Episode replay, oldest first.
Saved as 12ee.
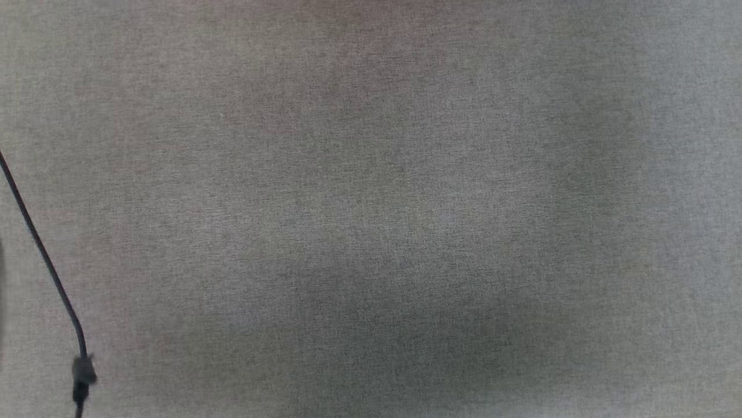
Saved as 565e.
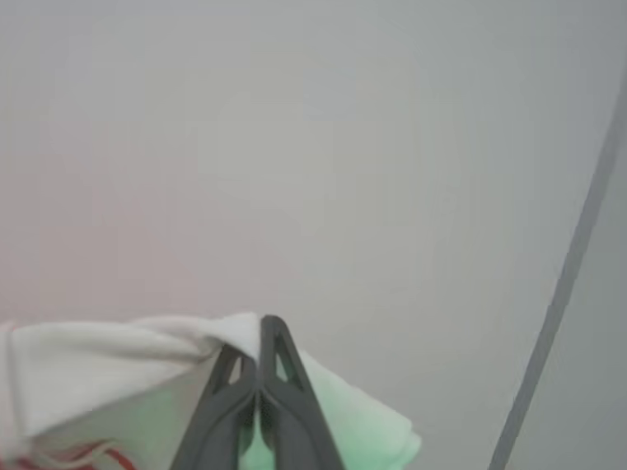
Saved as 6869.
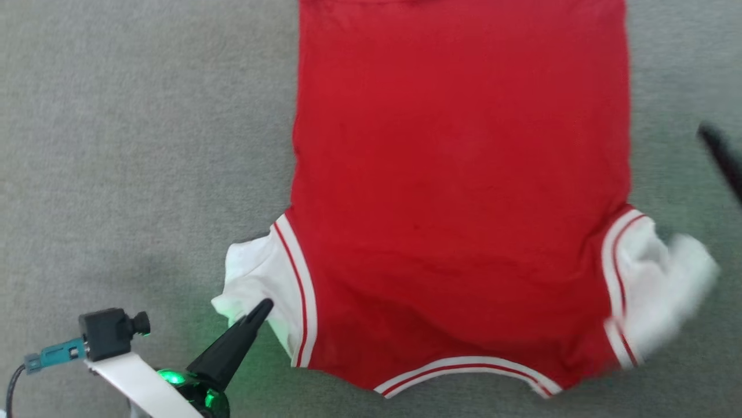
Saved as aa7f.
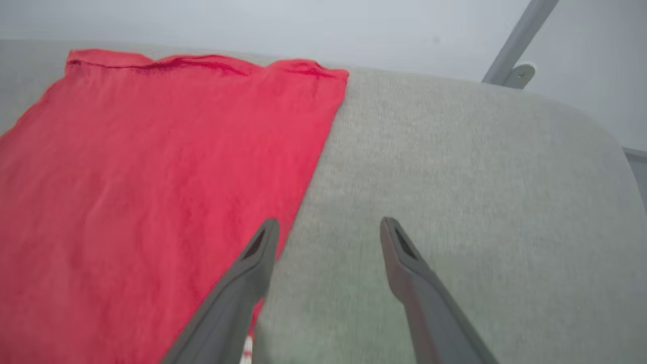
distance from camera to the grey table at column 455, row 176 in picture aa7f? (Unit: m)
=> 0.237 m.
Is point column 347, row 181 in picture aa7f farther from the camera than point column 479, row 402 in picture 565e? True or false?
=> False.
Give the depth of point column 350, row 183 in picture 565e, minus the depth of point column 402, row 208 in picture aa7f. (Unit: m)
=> 0.090 m.
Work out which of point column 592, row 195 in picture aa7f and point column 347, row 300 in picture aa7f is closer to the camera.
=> Point column 347, row 300 in picture aa7f.
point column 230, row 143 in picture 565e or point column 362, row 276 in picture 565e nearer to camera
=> Point column 230, row 143 in picture 565e.
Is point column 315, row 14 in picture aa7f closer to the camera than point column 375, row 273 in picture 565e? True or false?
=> False.
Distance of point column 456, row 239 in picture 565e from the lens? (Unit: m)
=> 0.341 m.
